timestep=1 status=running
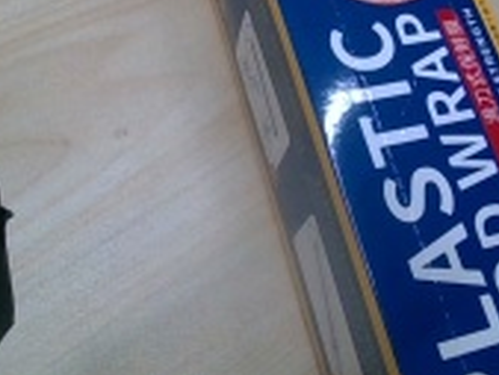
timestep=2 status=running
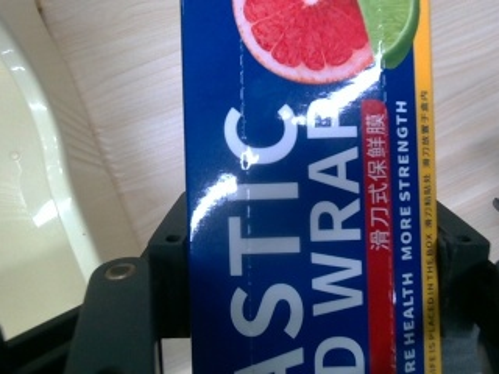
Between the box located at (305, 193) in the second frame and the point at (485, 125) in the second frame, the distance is 0.42 m.
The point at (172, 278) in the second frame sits 0.07 m from the camera.
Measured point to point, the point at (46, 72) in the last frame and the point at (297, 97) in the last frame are 0.25 m apart.
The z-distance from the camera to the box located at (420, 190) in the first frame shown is 0.13 m.
